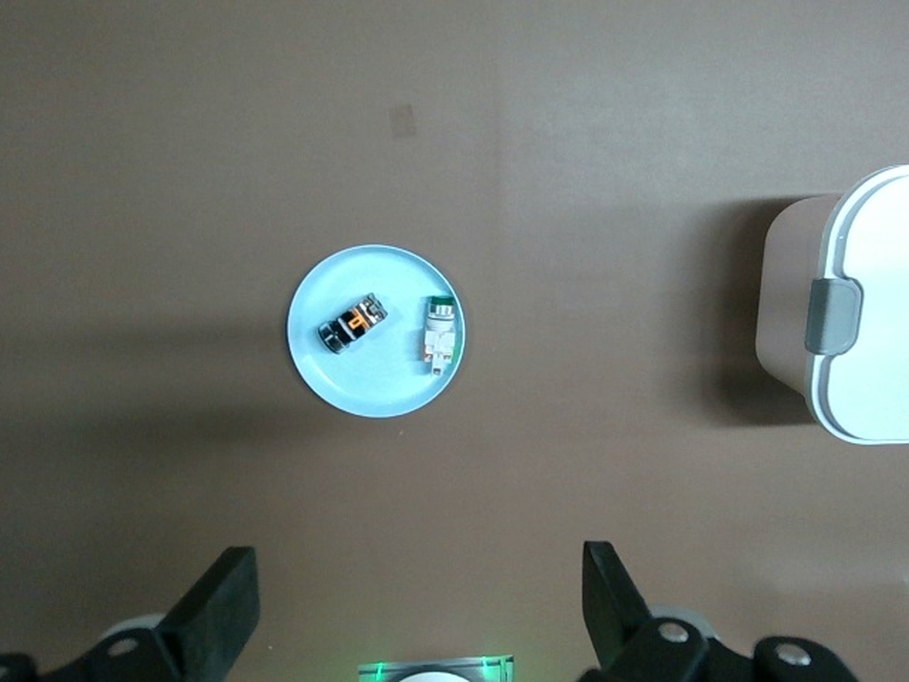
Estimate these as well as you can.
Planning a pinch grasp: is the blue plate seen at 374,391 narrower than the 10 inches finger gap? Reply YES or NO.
YES
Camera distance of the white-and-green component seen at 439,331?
22.3 inches
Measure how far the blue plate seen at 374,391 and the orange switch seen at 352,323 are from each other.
3.5 inches
